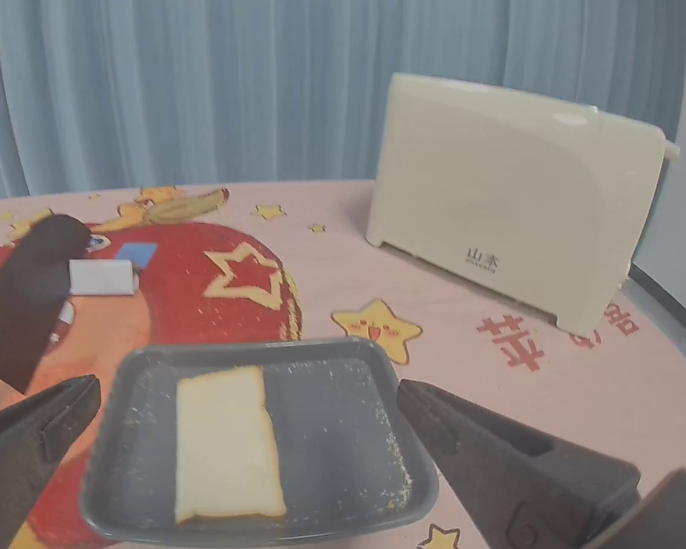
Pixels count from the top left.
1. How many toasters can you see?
One toaster
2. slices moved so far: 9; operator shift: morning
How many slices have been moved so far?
9 slices
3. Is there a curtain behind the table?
Yes, a blue curtain hangs behind the table.
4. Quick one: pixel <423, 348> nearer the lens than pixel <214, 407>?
No.
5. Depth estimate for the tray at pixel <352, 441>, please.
15.3 centimeters.
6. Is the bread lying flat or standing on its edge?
Lying flat
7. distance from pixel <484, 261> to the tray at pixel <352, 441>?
17.5 centimeters.
